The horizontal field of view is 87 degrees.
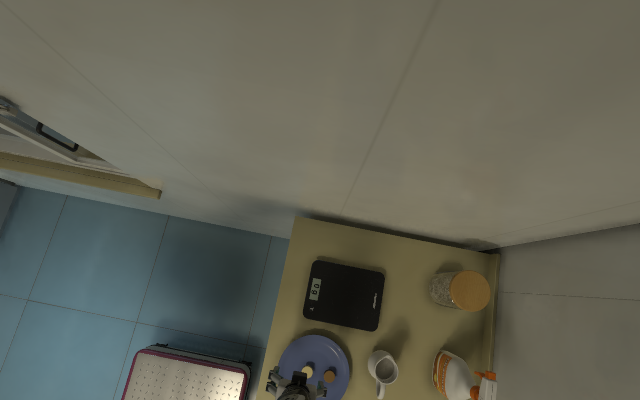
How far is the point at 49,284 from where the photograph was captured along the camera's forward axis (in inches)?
72.98

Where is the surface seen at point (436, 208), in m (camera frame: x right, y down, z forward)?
(0.254, 0.019, 0.743)

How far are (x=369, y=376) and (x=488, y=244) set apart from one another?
514 millimetres

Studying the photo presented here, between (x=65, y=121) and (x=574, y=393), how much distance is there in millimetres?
1107

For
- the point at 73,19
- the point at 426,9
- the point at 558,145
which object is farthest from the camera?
the point at 558,145

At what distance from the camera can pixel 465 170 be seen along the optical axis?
20.17 inches

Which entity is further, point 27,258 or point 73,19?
point 27,258

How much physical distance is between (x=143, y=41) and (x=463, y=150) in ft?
1.302

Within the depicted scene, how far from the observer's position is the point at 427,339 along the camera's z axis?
984mm

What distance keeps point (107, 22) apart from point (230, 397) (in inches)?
63.74

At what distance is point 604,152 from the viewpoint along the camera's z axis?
386mm

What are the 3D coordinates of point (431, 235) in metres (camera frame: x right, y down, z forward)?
(0.341, 0.109, 1.043)

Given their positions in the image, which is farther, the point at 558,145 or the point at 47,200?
the point at 47,200

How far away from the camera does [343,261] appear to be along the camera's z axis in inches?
40.47

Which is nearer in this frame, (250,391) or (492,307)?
(492,307)

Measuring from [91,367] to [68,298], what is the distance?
0.386 meters

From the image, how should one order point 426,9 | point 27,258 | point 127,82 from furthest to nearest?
point 27,258 → point 127,82 → point 426,9

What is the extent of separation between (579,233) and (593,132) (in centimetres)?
46.9

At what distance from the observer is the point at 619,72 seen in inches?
10.54

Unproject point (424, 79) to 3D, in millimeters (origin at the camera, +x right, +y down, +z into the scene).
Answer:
(99, -114, 323)

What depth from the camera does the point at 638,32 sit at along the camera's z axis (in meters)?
0.230

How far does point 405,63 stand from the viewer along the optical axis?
306 mm

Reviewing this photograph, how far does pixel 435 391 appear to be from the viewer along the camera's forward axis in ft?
3.126
